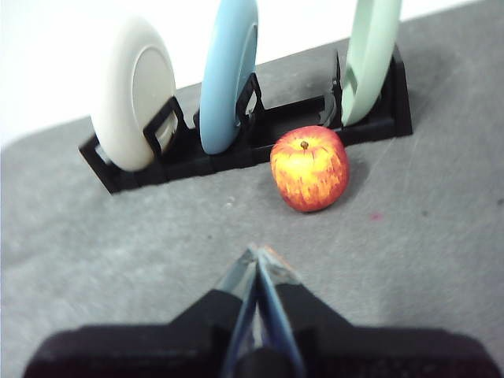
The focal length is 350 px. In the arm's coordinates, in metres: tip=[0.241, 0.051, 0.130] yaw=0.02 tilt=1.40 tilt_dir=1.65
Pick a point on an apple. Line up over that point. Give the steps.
Apple: at (309, 161)
Where the gripper would land: below the picture
Error right in the picture ≈ 0.027 m
Error up in the picture ≈ 0.158 m
Picture right, in the arm's axes = (cos(yaw), sin(yaw)) = (cos(0.02), sin(0.02)) = (1.000, 0.020)
Picture up, in the arm's axes = (-sin(yaw), cos(yaw)) = (-0.020, 1.000)
Move = error right · picture right + error up · picture up = 0.027 · (1.000, 0.020) + 0.158 · (-0.020, 1.000) = (0.024, 0.159) m
Goal = tip + move = (0.241, 0.051) + (0.024, 0.159) = (0.265, 0.210) m
Distance to move = √(0.024² + 0.159²) = 0.161 m
Lined up before moving (within 0.02 m)? 0.161 ≥ 0.02, so no
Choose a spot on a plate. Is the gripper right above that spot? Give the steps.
Plate: at (233, 45)
Where the gripper would land: below the picture
Error right in the picture ≈ -0.014 m
Error up in the picture ≈ 0.265 m
Picture right, in the arm's axes = (cos(yaw), sin(yaw)) = (cos(0.02), sin(0.02)) = (1.000, 0.020)
Picture up, in the arm's axes = (-sin(yaw), cos(yaw)) = (-0.020, 1.000)
Move = error right · picture right + error up · picture up = -0.014 · (1.000, 0.020) + 0.265 · (-0.020, 1.000) = (-0.019, 0.265) m
Goal = tip + move = (0.241, 0.051) + (-0.019, 0.265) = (0.222, 0.316) m
Distance to move = √((-0.019)² + 0.265²) = 0.266 m
Lined up (within 0.02 m)? 0.266 ≥ 0.02, so no
